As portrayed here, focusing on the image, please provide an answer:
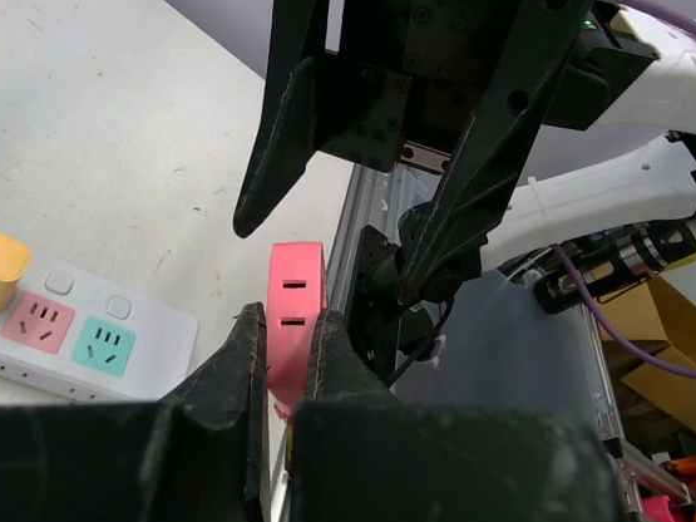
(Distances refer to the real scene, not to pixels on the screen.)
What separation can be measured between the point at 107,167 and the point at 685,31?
1.467 ft

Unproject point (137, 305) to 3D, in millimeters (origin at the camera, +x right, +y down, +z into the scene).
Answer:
(-151, 32, 344)

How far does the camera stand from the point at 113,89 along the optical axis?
0.470 m

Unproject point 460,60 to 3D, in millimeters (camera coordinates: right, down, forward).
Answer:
(45, -79, 198)

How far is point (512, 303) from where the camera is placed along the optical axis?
31.70 inches

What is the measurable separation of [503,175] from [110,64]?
445 millimetres

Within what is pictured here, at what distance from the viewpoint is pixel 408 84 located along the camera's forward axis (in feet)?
0.691

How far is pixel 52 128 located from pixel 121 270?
0.464ft

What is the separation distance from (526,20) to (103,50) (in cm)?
46.6

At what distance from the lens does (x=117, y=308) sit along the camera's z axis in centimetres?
33.3

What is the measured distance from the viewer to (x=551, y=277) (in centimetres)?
85.3

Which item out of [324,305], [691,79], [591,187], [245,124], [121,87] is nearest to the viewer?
[324,305]

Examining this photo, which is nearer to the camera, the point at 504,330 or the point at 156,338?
the point at 156,338

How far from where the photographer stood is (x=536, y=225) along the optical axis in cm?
45.4

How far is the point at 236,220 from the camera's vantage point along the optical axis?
0.190 meters

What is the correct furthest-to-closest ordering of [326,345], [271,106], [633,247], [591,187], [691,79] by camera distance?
[633,247] > [591,187] > [691,79] > [271,106] > [326,345]

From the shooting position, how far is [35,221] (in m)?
0.354

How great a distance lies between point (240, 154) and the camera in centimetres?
54.5

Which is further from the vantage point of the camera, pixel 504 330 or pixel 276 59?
pixel 504 330

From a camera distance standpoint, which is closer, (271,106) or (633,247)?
(271,106)

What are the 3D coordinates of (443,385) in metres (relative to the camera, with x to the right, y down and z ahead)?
(0.110, 0.145, 0.580)

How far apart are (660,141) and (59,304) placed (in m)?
0.501

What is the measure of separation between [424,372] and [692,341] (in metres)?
0.973
